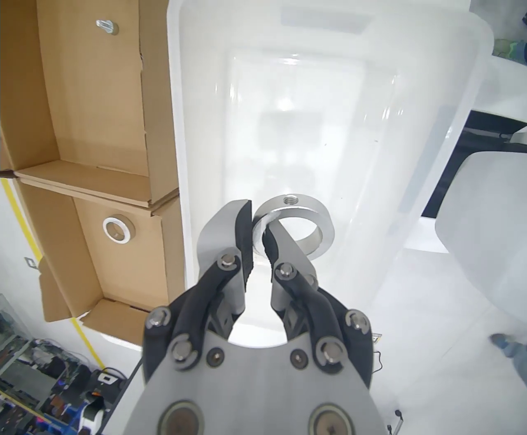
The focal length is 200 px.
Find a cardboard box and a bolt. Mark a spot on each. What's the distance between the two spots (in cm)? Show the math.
Cardboard box: at (82, 123), depth ≈ 25.4 cm
Bolt: at (106, 27), depth ≈ 18.8 cm
Difference in the image plane ≈ 10.8 cm
Depth difference = 25.4 - 18.8 = 6.6 cm
Total distance = sqrt(difference in the image plane^2 + depth difference^2) = sqrt(10.8^2 + 6.6^2) = 12.7 cm
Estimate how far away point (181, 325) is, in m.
0.063
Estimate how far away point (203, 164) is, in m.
0.257
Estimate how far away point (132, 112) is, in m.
0.237
